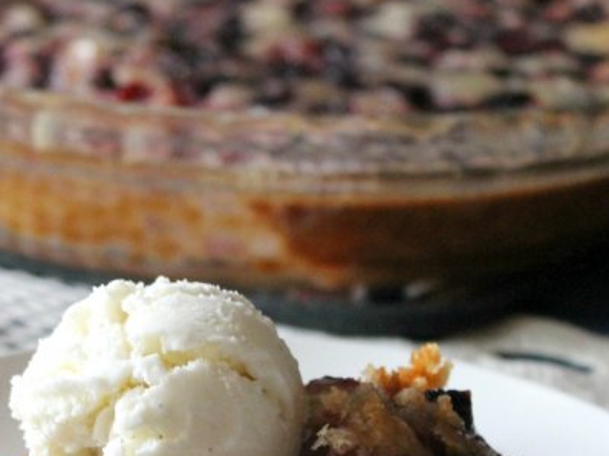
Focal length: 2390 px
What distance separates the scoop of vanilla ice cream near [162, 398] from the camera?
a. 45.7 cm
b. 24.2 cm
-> a
